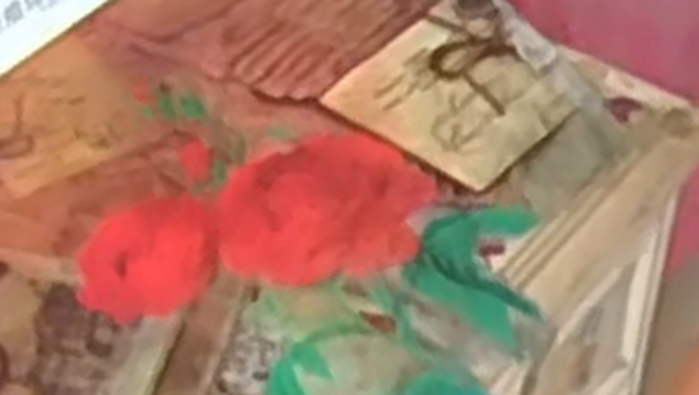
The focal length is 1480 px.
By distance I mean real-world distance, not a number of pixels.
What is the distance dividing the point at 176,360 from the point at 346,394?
0.257ft

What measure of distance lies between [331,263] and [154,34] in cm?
20.6

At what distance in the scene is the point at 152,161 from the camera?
0.769m

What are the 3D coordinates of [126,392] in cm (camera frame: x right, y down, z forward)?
(-10.1, 8.8, 66.8)

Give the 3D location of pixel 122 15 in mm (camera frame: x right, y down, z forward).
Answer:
(-133, -106, 861)

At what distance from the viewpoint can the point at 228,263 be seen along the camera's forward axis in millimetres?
720

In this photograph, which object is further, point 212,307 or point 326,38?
point 326,38

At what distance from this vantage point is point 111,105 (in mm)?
802

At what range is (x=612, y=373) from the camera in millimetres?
884

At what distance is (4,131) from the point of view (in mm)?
786

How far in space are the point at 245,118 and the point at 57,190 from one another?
0.356 feet

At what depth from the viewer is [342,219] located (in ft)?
2.418

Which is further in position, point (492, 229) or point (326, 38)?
point (326, 38)

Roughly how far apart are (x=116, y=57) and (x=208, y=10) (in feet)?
0.208

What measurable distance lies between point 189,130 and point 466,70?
6.18 inches

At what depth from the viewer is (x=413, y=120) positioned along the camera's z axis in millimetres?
788

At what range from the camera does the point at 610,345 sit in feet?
2.847

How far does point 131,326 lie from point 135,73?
0.181 meters

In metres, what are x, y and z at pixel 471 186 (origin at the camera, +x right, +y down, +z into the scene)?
(0.063, -0.006, 0.763)

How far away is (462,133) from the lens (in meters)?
0.784

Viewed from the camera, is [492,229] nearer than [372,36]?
Yes
